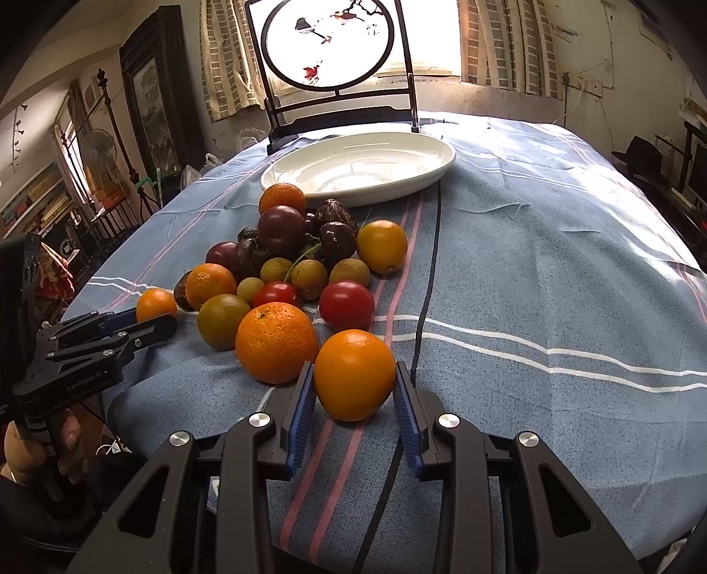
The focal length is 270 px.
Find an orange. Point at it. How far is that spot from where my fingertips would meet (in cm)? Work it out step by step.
Where the fingertips would meet: pixel (357, 375), depth ≈ 12.9 cm
Orange: pixel (354, 367), depth ≈ 10.1 cm
Ahead = object depth − fingertip depth = 10.1 − 12.9 = -2.8 cm
Right of the fingertips ≈ -0.1 cm
Down from the fingertips ≈ -1.1 cm
Distance = √(ahead² + right² + down²) = √((-2.8)² + (-0.1)² + (-1.1)²) = 3.0 cm
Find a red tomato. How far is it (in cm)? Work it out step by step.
Position in the image: (347, 305)
Edges: (319, 307), (374, 304)
Apparent size = √((374 − 319)² + (307 − 304)²) = 55 px
Actual size ≈ 3.3 cm
Distance = focal length × actual size / apparent size = 270 × 3.3 / 55 = 16.2 cm
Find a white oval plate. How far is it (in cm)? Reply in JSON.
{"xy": [354, 170], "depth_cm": 35.3}
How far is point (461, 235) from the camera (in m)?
0.216
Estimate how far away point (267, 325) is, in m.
0.131
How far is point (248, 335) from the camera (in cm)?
13.0
